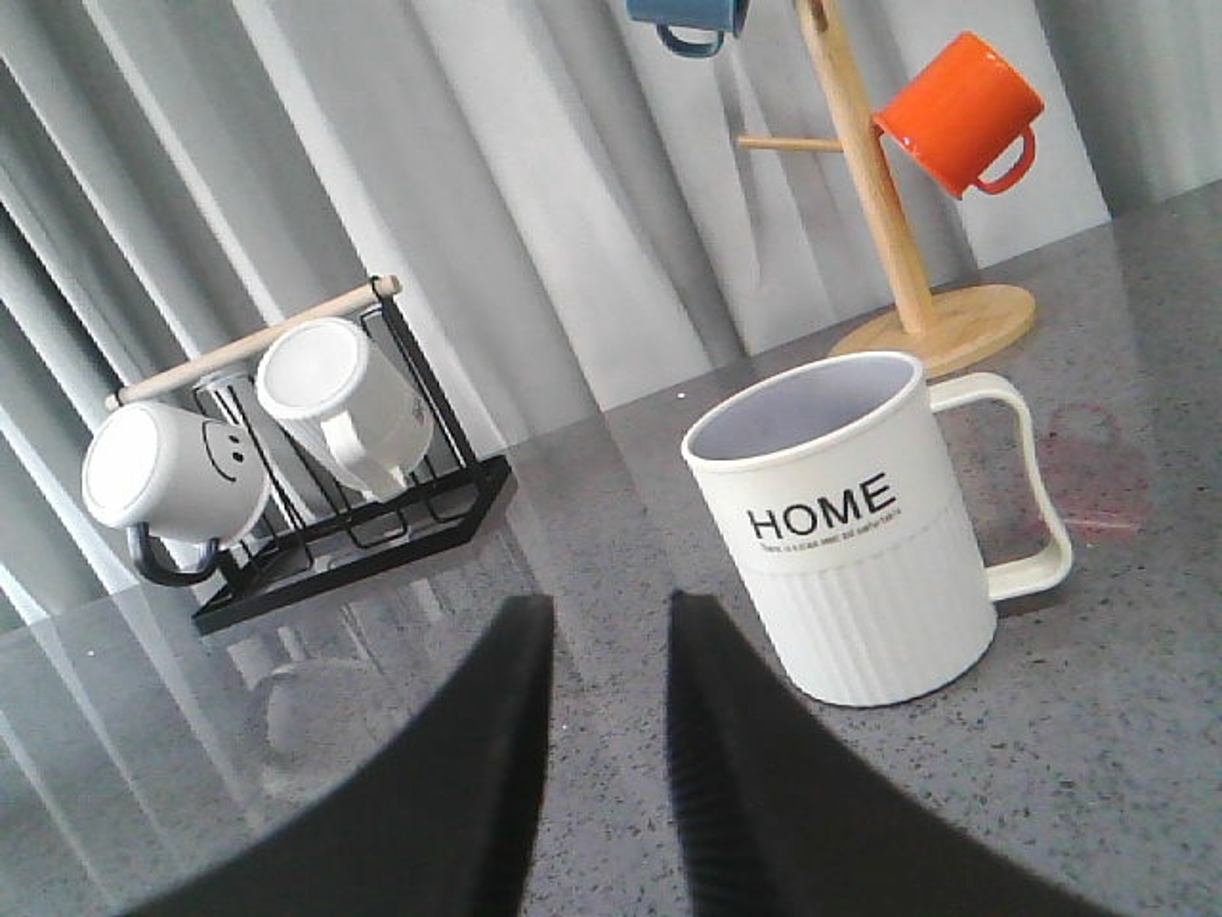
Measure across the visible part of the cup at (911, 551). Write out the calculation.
True size ≈ 11.6 cm
Edges: (821, 361), (968, 669)
Apparent size = √((968 - 821)² + (669 - 361)²) = 341 px
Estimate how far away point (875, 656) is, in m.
0.303
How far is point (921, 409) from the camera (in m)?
0.290
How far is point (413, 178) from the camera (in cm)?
78.1
